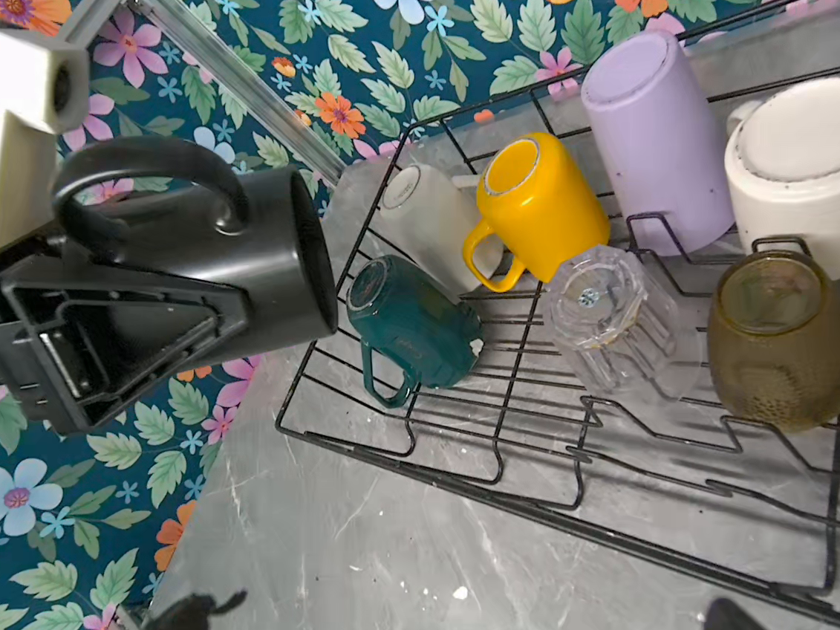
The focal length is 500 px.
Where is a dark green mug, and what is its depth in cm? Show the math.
Position in the image: (422, 328)
Opposite edges: (399, 258), (430, 386)
Size in pixels = √((430 - 399)² + (386 - 258)²) = 132 px
Real size ≈ 11.5 cm
Depth = focal length · real size / size in pixels = 500 · 11.5 / 132 = 43.6 cm
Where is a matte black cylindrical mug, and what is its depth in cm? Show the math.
Position in the image: (229, 232)
Opposite edges: (170, 138), (221, 361)
Size in pixels = √((221 - 170)² + (361 - 138)²) = 229 px
Real size ≈ 8.9 cm
Depth = focal length · real size / size in pixels = 500 · 8.9 / 229 = 19.4 cm
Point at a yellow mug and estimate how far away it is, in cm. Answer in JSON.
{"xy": [536, 200], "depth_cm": 36.9}
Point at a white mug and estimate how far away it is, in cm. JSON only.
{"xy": [813, 157], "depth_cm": 26.3}
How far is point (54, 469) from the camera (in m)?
0.657
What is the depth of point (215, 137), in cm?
80.4
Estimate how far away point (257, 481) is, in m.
0.636
